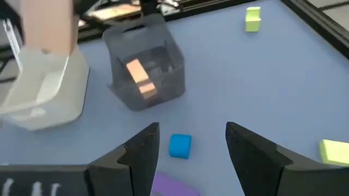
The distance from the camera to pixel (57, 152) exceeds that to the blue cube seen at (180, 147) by 4.8 cm.
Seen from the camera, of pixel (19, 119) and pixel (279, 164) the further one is pixel (19, 119).
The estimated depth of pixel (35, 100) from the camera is 40.5 cm.
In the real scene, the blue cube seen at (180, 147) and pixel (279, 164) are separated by 22.2 cm, point to point.
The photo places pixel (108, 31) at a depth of 37.5 cm.
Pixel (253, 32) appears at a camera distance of 42.4 cm.
